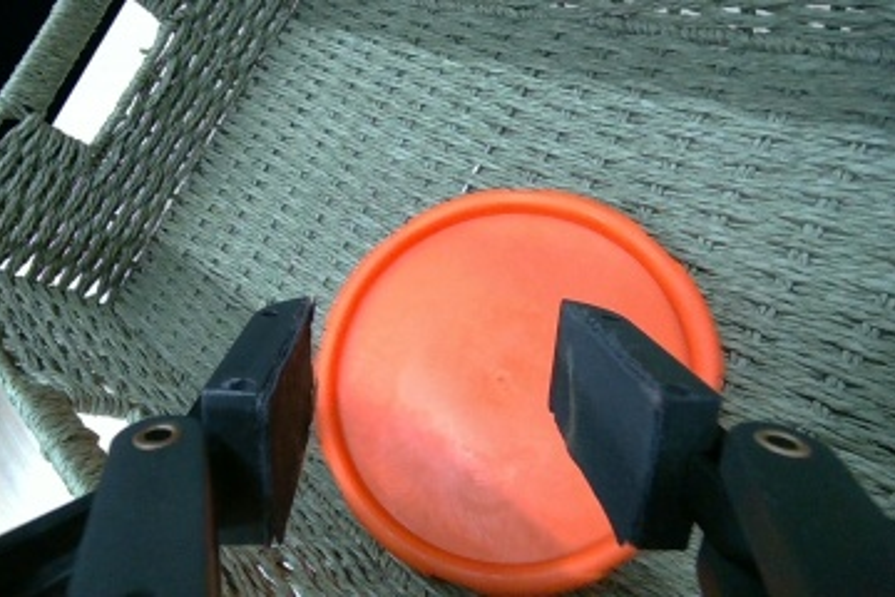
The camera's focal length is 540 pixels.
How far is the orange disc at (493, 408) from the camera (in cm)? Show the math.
True size: about 14.8 cm
Edge pixels: (413, 565), (598, 204)
Size in pixels = sqrt((598 - 413)^2 + (565 - 204)^2) = 406 px
Distance = focal length * true size / size in pixels = 540 * 14.8 / 406 = 19.7 cm
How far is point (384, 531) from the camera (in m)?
0.203
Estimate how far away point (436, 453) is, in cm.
20.7
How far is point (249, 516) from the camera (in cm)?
7.6
